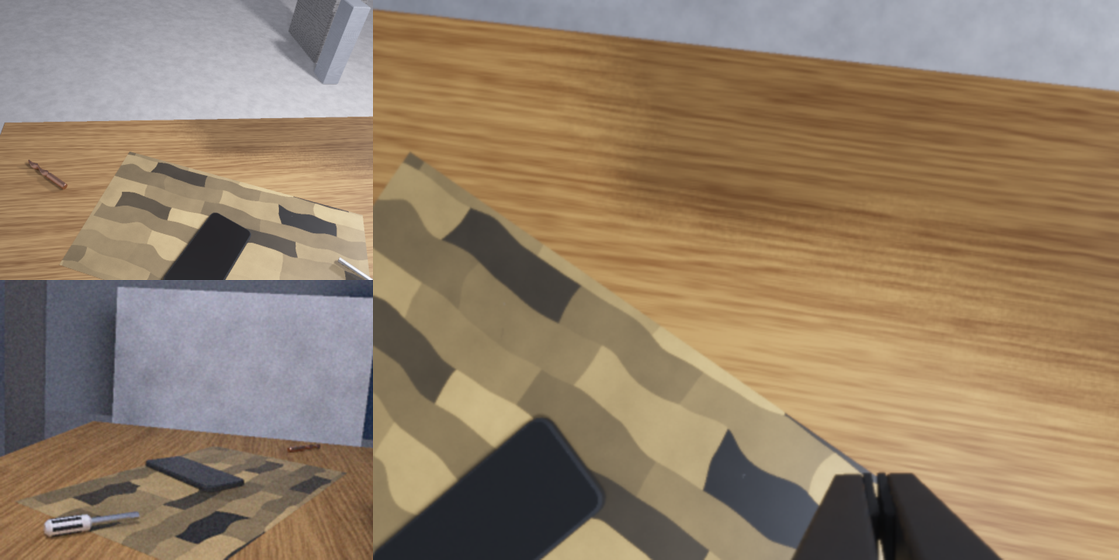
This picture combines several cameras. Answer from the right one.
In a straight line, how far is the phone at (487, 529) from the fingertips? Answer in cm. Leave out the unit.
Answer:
36.0
